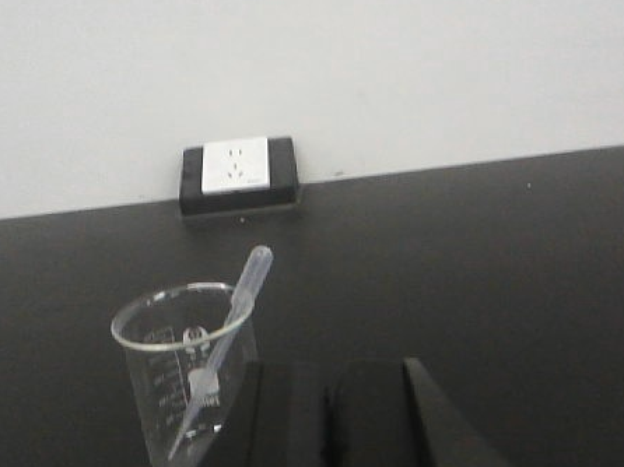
The 3D distance between the spot at pixel (20, 95) and the slim colourless pipette located at (227, 329) comes to 68.1 centimeters.
Seen from the camera, the spot at pixel (283, 414) lies at a depth of 10.0 centimeters.
Of the pair the slim colourless pipette located at (227, 329) and the spot at pixel (121, 143), the one farther out is the spot at pixel (121, 143).
From the lens, the spot at pixel (20, 95) is about 90.1 centimeters away.
From where the picture was taken, the spot at pixel (591, 381) is about 42.8 centimeters away.
Between the spot at pixel (593, 3) and the spot at pixel (217, 408), the greater distance from the camera belongs to the spot at pixel (593, 3).
From where the picture was taken, the spot at pixel (325, 388) is about 10.7 centimeters away.
